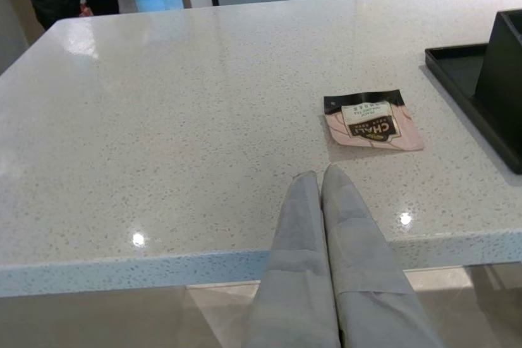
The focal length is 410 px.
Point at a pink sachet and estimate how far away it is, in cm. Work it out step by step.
Position in the image: (370, 121)
Edges: (328, 127), (412, 119)
Size in the image = √((412 - 328)² + (127 - 119)²) = 84 px
True size ≈ 8.8 cm
Depth = focal length · true size / size in the image = 410 · 8.8 / 84 = 43.0 cm
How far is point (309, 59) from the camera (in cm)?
54.3
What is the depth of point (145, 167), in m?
0.410
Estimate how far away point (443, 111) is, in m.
0.441
